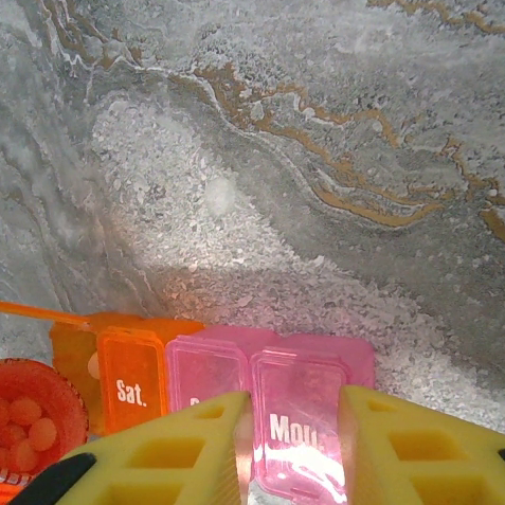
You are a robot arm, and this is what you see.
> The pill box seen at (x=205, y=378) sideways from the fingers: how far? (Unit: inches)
left by 0.9 inches
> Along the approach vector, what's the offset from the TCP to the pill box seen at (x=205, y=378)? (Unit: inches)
approx. 0.7 inches
